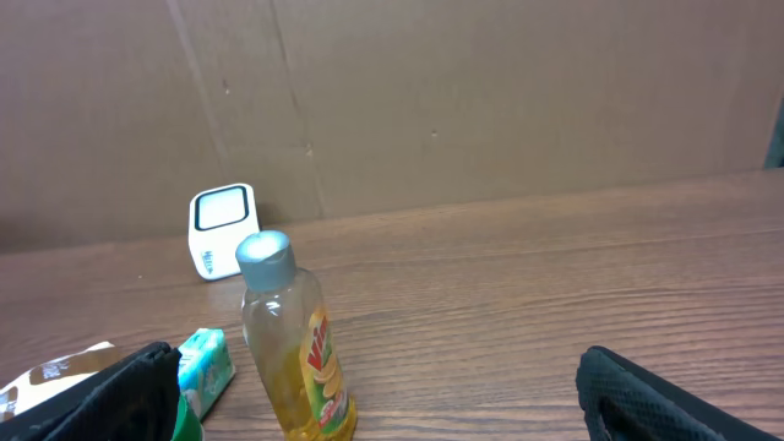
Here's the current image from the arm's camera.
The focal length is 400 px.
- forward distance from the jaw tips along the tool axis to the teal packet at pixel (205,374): 166 mm.
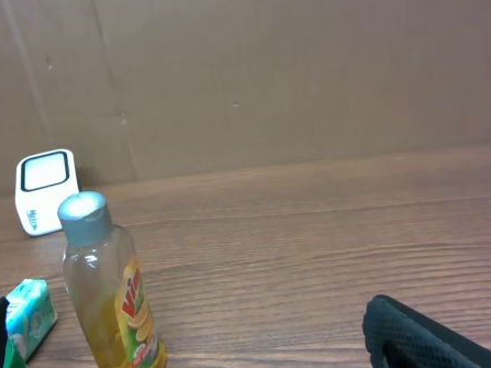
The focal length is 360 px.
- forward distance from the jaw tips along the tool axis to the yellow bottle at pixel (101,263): 113 mm.
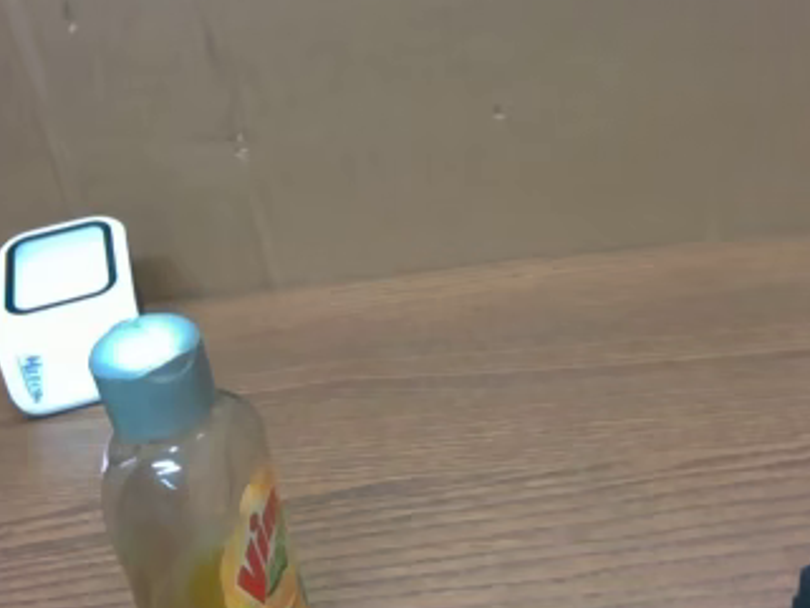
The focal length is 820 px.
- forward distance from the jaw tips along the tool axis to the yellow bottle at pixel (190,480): 113 mm.
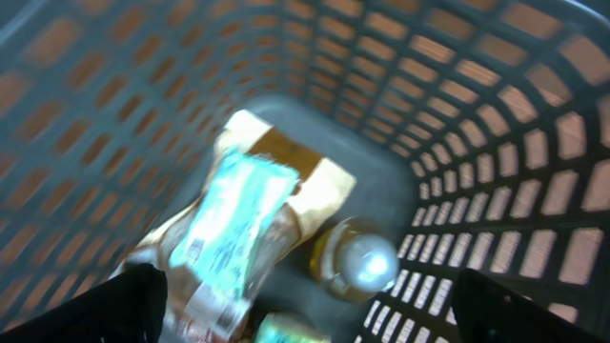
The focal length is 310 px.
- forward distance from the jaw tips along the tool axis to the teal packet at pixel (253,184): 173 mm.
